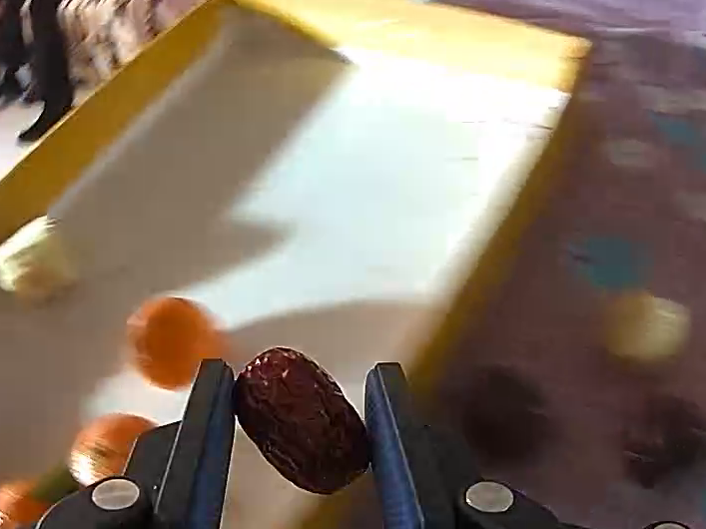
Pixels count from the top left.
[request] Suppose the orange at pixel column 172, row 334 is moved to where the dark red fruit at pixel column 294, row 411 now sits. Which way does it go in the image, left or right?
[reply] Right.
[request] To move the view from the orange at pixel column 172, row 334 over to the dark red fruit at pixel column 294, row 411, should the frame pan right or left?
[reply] Right.
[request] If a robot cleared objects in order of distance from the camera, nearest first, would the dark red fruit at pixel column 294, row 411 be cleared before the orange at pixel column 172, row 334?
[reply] Yes.
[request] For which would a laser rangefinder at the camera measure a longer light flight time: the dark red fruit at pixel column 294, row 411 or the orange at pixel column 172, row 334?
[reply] The orange.
